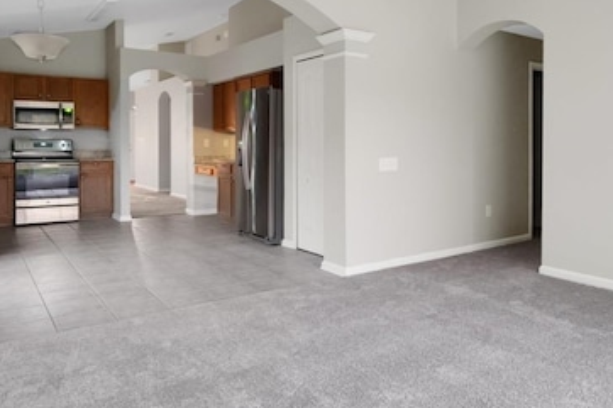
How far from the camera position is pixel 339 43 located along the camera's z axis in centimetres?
449

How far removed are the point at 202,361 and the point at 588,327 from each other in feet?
7.72

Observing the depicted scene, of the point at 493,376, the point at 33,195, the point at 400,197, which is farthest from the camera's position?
the point at 33,195

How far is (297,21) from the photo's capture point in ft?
18.5

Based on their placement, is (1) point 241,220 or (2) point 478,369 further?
(1) point 241,220

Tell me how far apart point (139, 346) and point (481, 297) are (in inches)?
93.6

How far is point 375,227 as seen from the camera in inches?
189

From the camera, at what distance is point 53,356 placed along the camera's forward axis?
3219 mm

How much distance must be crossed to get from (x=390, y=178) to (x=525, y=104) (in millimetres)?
2177

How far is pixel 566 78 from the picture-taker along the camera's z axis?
4.22 m

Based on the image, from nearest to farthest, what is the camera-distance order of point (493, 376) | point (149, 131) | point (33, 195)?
point (493, 376), point (33, 195), point (149, 131)

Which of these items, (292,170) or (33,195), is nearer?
(292,170)

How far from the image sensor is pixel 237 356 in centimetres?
309

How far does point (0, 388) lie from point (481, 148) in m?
4.41

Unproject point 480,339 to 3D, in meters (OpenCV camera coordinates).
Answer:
(1.05, 0.80, 3.18)

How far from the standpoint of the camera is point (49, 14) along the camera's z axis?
7.21 m

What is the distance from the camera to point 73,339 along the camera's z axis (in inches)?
136

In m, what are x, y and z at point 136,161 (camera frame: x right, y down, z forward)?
(-4.44, -1.18, 14.72)

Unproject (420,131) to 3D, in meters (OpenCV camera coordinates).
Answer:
(1.09, -0.69, 4.94)

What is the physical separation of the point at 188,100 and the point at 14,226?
10.2 ft

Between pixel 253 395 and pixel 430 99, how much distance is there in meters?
3.33

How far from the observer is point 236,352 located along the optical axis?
10.3 feet

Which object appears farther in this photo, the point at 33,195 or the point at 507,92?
the point at 33,195
